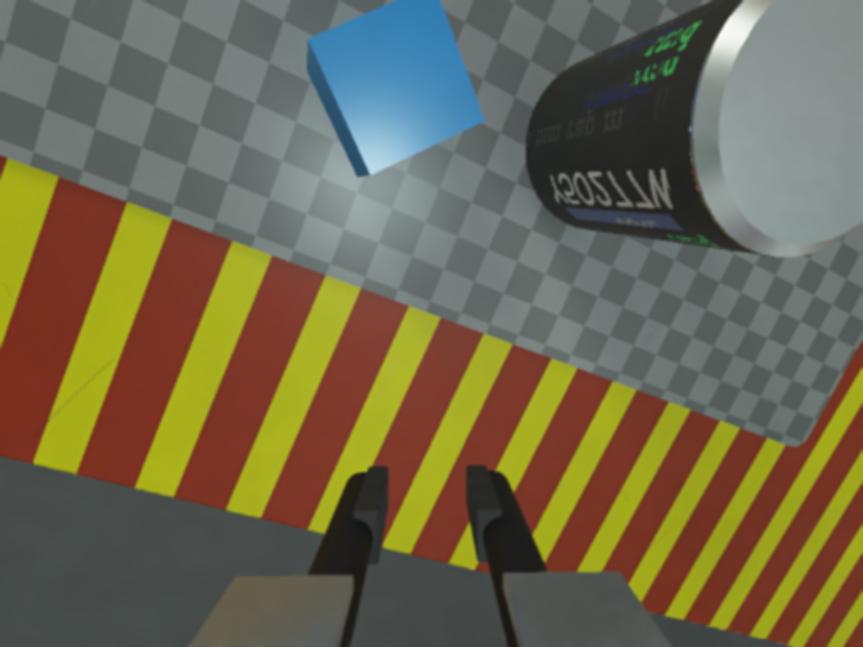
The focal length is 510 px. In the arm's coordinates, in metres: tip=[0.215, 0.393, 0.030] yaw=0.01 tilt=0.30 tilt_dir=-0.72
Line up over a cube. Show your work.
Cube: at (393, 83)
Spot straight below the gripper: (382, 379)
Error right in the image ≈ 0.001 m
Error up in the image ≈ 0.120 m
Image right, in the arm's axes = (cos(yaw), sin(yaw)) = (cos(0.01), sin(0.01)) = (1.000, 0.010)
Image up, in the arm's axes = (-sin(yaw), cos(yaw)) = (-0.010, 1.000)
Move = error right × image right + error up × image up = 0.001 × (1.000, 0.010) + 0.120 × (-0.010, 1.000) = (0.000, 0.120) m
New position = tip + move = (0.215, 0.393) + (0.000, 0.120) = (0.215, 0.513) m
Distance to move = √(0.000² + 0.120²) = 0.120 m
Already lined up (within 0.02 m)? 0.120 ≥ 0.02, so no
